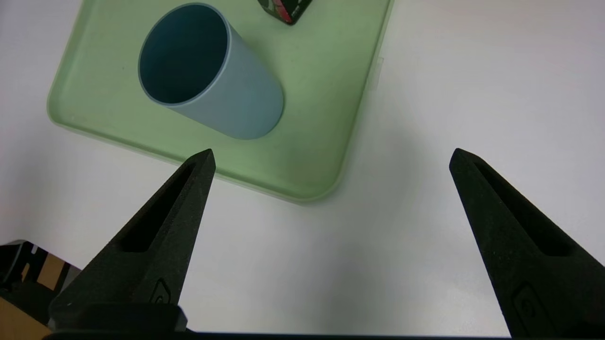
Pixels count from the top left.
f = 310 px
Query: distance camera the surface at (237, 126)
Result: 24.4 cm
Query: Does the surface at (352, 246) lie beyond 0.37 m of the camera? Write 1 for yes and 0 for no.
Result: 0
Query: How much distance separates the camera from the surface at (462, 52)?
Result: 24.7 cm
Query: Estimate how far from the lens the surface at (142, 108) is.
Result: 33.9 cm
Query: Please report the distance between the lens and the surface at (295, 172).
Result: 27.2 cm
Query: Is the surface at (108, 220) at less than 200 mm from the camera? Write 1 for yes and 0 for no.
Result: 0
